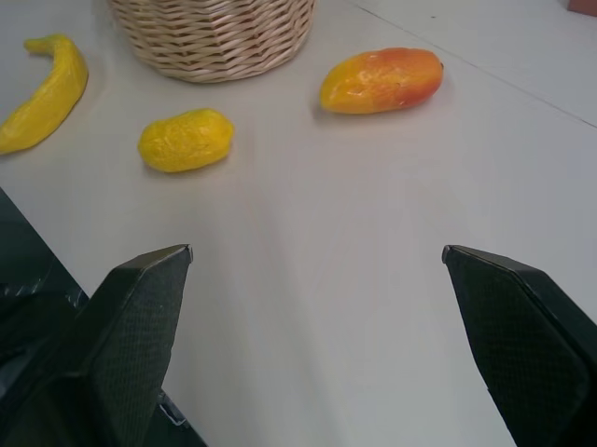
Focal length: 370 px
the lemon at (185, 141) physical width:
4 cm.
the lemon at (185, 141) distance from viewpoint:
28 cm.
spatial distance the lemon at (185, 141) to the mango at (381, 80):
16 cm.
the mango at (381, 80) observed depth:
30 cm.
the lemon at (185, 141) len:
7 cm.
